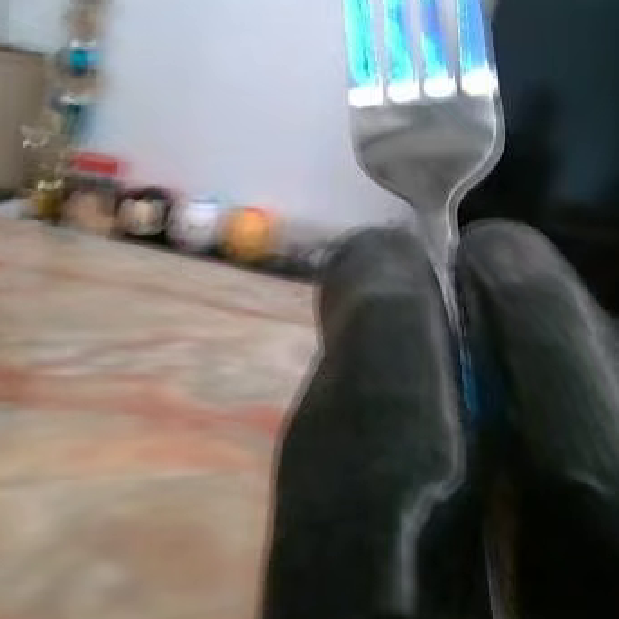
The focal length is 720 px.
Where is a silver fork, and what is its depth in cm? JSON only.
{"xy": [424, 120], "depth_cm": 11.3}
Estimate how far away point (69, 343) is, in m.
0.550
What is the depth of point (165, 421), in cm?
46.6
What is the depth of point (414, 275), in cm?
8.0
